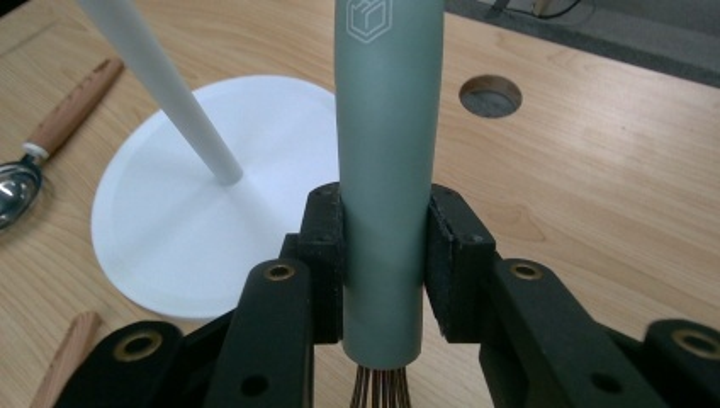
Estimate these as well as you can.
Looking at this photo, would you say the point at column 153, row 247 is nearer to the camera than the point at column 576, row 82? yes
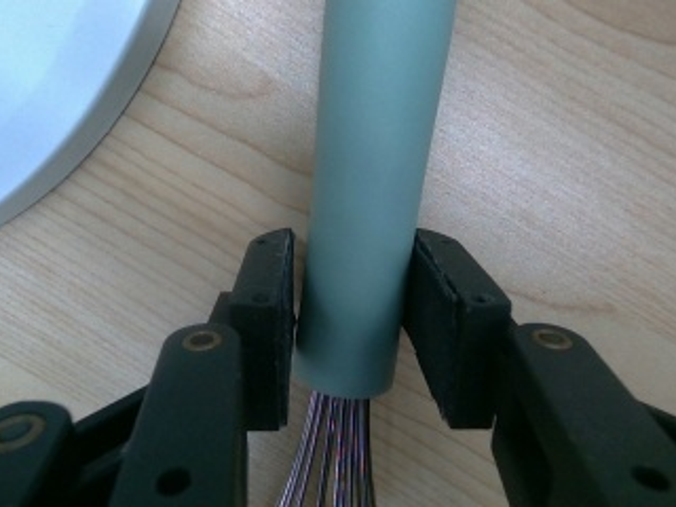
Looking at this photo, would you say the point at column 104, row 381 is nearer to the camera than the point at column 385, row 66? no
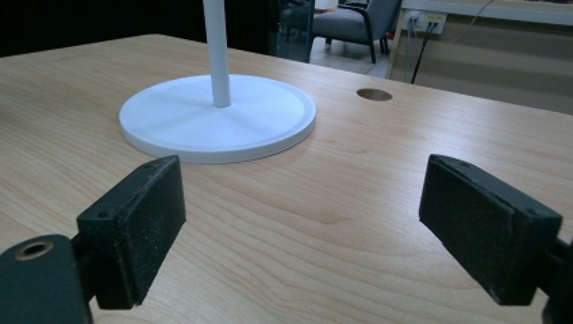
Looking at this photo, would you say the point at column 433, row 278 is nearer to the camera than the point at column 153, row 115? yes
